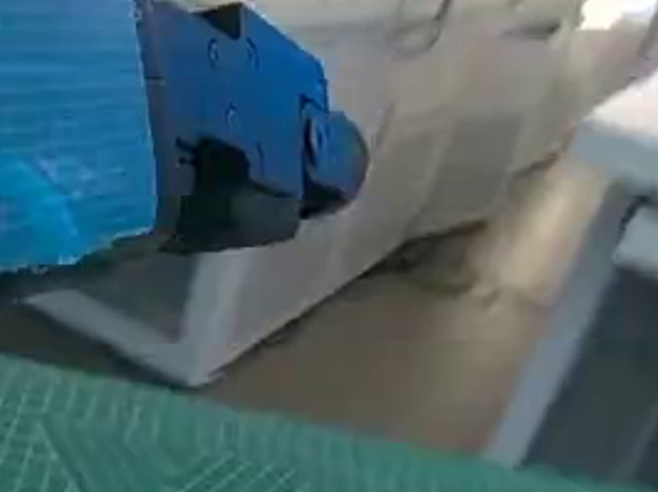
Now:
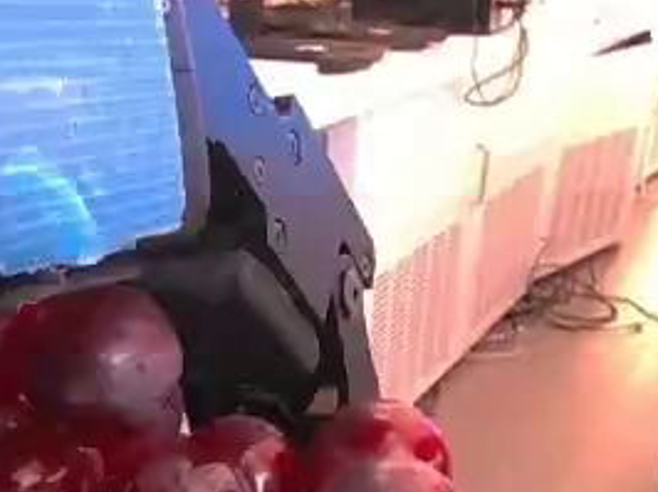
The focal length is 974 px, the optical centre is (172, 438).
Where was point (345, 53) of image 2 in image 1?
out of view
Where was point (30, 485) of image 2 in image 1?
moved
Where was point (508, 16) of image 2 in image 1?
out of view
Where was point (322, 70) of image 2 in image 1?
out of view
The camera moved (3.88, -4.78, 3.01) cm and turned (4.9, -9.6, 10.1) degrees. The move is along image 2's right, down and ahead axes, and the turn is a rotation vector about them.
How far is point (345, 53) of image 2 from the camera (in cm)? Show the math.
Match in image 1: out of view, so can't triangulate
Depth by eye ~ 148.5 cm
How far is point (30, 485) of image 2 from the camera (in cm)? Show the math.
Match in image 1: it moved, so can't triangulate
Depth by eye ~ 9.5 cm
